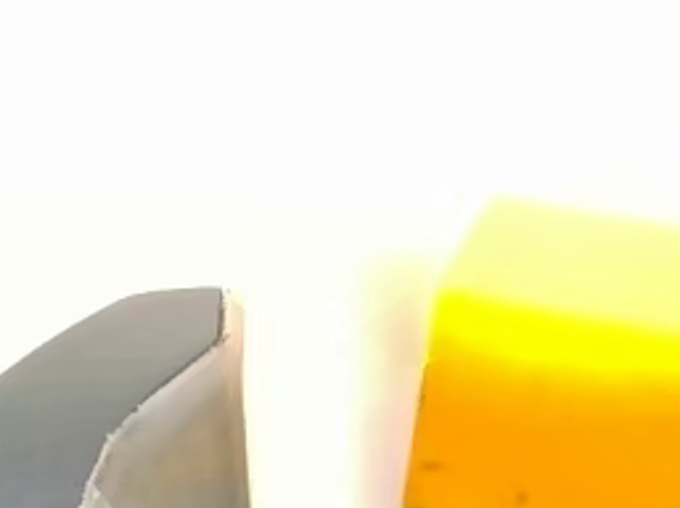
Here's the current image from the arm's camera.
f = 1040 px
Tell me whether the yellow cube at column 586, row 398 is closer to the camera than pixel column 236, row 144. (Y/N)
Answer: Y
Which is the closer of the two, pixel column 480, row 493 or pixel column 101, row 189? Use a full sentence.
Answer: In the comparison between pixel column 480, row 493 and pixel column 101, row 189, the closer to the camera is pixel column 480, row 493.
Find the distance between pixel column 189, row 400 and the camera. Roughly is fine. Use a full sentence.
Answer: The camera is separated from pixel column 189, row 400 by 10 centimetres.
